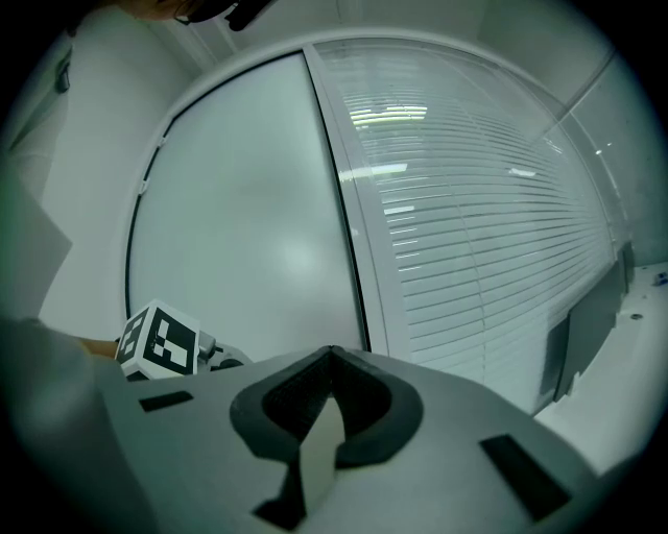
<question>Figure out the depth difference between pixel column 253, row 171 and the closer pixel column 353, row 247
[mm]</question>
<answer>79 millimetres.</answer>
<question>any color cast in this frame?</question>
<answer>Yes, slightly green</answer>
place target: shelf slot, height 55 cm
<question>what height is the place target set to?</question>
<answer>The place target is set to a height of 55 cm.</answer>
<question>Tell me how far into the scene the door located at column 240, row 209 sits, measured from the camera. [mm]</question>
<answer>305 millimetres.</answer>
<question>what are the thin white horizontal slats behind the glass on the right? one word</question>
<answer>Blinds</answer>
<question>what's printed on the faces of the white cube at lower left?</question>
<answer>It has black and white square fiducial-style markers on its faces.</answer>
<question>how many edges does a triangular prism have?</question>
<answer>A triangular prism has 9 edges.</answer>
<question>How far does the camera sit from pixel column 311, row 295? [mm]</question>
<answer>263 millimetres.</answer>
